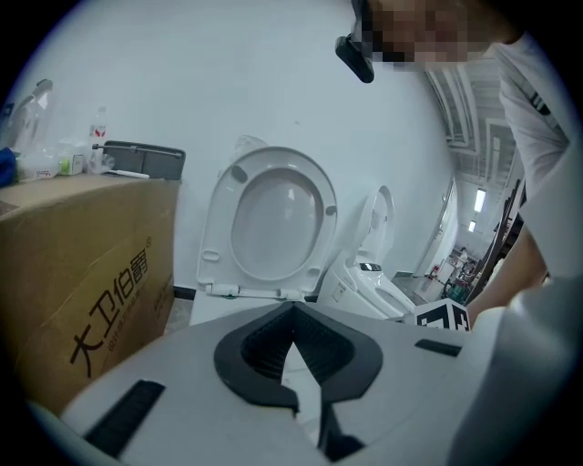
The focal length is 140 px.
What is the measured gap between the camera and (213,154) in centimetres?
46.7

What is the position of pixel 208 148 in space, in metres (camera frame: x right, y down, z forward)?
(-0.330, -0.339, 0.451)

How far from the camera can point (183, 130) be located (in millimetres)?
383

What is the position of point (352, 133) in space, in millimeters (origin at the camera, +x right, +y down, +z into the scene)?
(344, -565, 639)

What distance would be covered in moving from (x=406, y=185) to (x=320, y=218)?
1.163 m

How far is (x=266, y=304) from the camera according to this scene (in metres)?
0.391

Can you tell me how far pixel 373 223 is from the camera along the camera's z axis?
0.819 meters

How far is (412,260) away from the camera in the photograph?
1.612 meters

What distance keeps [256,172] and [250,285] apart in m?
0.302

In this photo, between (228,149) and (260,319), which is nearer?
(260,319)

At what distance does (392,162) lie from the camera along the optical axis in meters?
0.819

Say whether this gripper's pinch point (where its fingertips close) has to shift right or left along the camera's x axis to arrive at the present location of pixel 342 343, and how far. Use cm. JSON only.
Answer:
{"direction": "right", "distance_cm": 1.7}

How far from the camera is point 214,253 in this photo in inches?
11.72

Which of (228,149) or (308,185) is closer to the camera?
(308,185)

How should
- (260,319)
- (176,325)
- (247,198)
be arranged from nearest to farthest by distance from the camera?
(260,319), (247,198), (176,325)

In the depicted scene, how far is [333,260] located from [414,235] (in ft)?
4.286

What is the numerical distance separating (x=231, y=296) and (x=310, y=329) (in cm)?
34.4

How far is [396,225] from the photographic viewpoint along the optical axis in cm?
109.1

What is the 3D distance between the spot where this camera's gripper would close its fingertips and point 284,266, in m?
0.289

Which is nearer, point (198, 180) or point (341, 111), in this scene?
point (198, 180)

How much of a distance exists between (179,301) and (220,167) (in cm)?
71.1

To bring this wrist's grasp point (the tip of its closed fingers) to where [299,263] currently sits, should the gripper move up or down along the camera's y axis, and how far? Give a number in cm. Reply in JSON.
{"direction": "down", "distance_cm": 3.7}

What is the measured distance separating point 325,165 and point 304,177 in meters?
0.396

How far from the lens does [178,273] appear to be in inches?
21.99

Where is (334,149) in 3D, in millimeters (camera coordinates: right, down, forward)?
(229, -440, 640)

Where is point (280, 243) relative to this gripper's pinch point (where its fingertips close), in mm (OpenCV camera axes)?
(-38, -26, 265)

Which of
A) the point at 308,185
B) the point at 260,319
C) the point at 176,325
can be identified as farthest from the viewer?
the point at 176,325
